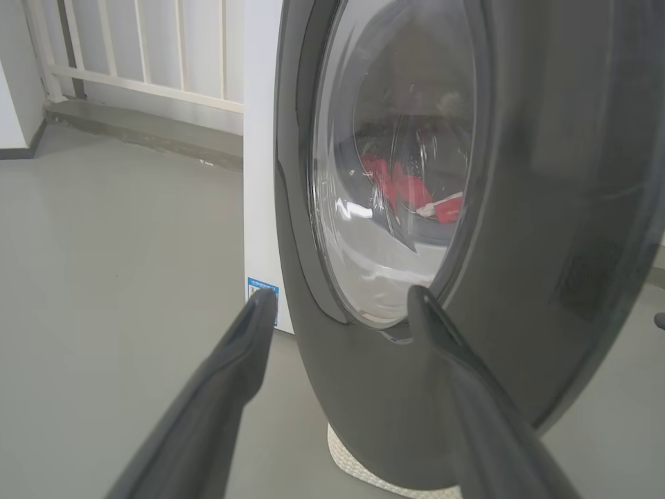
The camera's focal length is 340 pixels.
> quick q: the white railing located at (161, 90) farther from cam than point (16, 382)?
Yes
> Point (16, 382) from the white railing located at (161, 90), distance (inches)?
~43.4 in
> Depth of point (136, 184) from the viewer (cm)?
~107.9 cm
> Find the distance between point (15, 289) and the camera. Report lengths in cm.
~66.6 cm
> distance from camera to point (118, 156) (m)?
~1.221 m
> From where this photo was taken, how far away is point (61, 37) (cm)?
~122.4 cm
